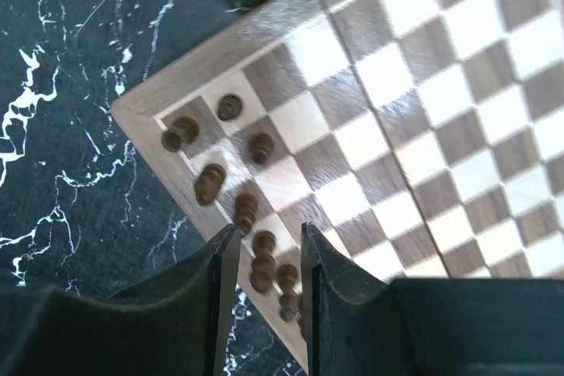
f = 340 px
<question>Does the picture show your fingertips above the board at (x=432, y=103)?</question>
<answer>No.</answer>
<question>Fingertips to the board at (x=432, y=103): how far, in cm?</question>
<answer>14.0 centimetres.</answer>
